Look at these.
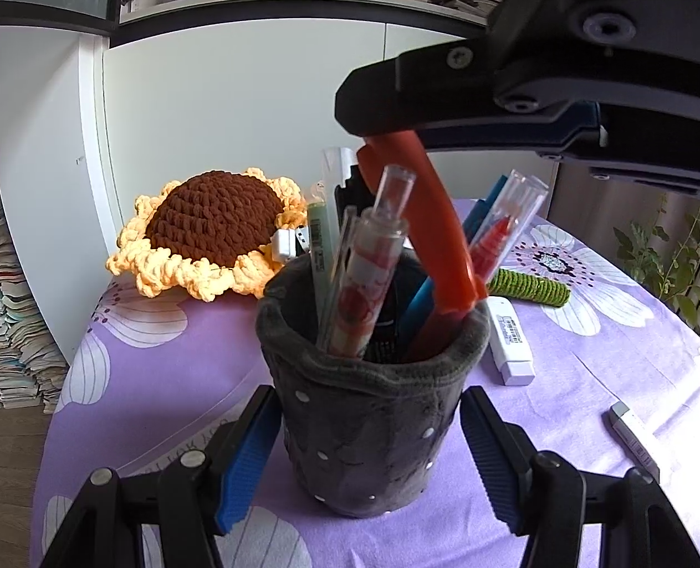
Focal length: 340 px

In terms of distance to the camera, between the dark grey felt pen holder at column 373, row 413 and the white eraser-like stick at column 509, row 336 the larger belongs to the white eraser-like stick.
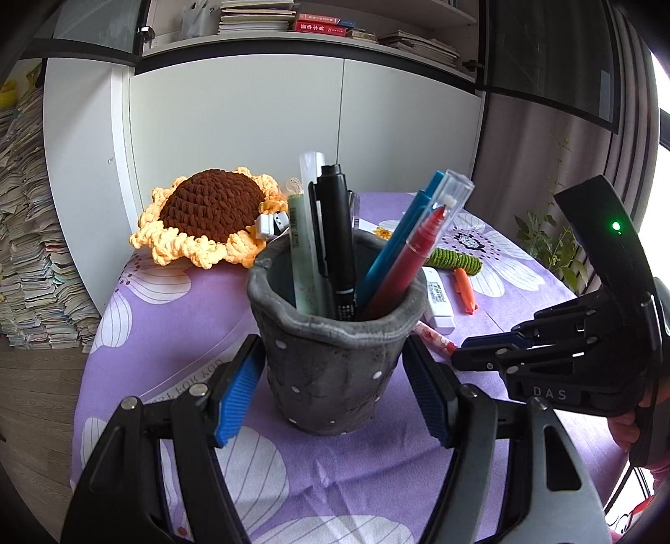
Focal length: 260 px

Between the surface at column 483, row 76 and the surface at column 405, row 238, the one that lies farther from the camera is the surface at column 483, row 76.
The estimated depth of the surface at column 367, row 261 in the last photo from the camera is 122 mm.
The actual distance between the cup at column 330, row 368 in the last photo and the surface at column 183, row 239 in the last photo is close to 211 mm.
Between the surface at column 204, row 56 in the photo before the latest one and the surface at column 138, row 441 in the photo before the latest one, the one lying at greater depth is the surface at column 204, row 56 in the photo before the latest one.
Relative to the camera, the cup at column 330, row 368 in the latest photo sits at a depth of 85 mm.
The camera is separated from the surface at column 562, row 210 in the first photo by 840 mm.
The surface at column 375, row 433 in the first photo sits 85 mm from the camera.
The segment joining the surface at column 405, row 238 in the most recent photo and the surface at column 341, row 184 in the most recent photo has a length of 31 mm.
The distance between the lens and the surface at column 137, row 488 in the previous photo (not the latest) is 65 mm.
